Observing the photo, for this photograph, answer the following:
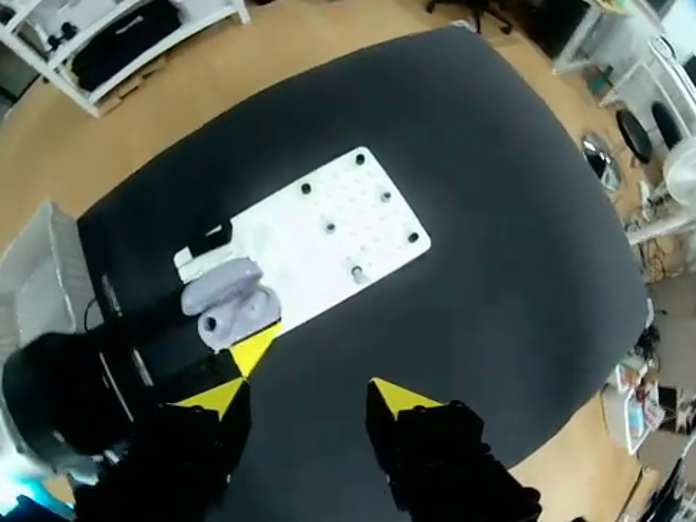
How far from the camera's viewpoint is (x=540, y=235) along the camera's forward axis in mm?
373

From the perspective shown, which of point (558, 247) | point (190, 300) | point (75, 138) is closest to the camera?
point (190, 300)

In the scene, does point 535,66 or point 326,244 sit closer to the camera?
point 326,244

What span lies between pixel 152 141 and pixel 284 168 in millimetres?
1310

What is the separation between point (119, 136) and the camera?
1229 millimetres

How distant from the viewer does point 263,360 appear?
341 millimetres

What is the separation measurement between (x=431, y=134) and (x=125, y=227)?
47.5cm

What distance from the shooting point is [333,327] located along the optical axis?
1.146 ft

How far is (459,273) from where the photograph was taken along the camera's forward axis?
0.362 metres

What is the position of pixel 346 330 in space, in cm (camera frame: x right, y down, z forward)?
(-0.1, 8.1, 34.9)

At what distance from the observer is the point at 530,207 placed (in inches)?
14.96

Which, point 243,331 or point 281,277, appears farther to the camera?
point 281,277

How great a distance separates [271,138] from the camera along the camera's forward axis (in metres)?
0.395

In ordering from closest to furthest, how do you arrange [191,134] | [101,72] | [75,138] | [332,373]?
[332,373] → [191,134] → [101,72] → [75,138]

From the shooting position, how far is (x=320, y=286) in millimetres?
353

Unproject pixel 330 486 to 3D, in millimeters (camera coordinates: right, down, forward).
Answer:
(-15, 288, 309)

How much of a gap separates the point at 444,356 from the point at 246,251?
27.4cm

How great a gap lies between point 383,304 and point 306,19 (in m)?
1.812

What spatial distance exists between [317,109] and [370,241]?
213 millimetres

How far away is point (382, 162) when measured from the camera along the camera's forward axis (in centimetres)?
38.7

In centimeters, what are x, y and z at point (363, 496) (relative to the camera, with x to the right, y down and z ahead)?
(2.8, 30.4, 30.7)

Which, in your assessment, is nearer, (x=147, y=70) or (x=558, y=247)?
(x=558, y=247)

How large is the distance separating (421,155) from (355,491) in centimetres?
45.4
